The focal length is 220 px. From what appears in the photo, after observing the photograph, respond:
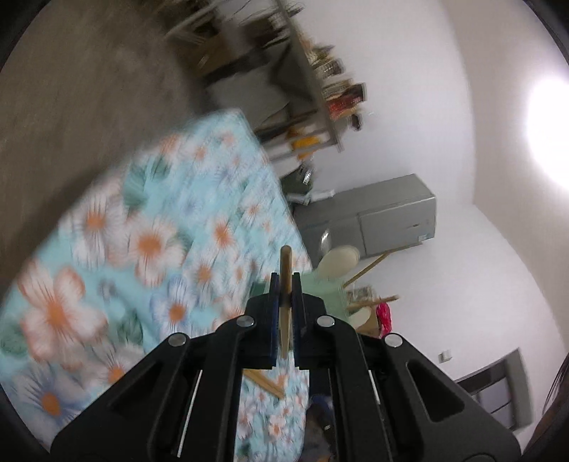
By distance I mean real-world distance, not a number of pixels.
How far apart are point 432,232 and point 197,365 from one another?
2.702 metres

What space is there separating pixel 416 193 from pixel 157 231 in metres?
2.450

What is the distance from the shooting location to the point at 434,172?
2.325 meters

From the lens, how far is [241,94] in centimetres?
133.1

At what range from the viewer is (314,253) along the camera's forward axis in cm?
249.0

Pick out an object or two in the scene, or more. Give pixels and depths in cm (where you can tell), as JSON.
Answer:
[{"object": "holder", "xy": [325, 295]}, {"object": "grey cabinet", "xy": [388, 213], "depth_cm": 207.6}]

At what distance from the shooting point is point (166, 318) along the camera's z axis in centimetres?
15.8

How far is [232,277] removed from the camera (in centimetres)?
26.3

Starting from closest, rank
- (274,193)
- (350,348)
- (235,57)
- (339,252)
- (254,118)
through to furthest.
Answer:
(350,348), (339,252), (274,193), (235,57), (254,118)

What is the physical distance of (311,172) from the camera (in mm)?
2311

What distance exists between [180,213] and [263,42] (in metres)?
2.110

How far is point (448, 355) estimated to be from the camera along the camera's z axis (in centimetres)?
121.0

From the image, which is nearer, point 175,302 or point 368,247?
point 175,302

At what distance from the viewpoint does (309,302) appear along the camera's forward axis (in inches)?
3.60

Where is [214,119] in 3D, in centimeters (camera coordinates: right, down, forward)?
(-12.9, -19.3, 34.7)

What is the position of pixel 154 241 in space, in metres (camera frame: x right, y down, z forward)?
(-0.114, 0.013, 0.164)

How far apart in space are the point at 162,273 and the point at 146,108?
3.074 ft

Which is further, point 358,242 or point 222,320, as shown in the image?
point 358,242
